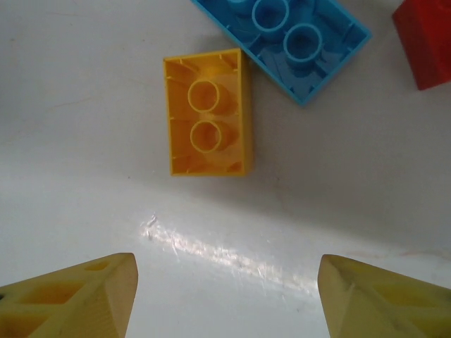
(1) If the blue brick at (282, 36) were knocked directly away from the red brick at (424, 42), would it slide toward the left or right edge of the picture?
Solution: left
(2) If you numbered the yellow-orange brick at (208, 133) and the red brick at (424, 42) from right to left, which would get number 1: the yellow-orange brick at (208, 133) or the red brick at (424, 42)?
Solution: the red brick
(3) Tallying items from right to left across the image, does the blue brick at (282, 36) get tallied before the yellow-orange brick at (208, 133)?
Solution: yes
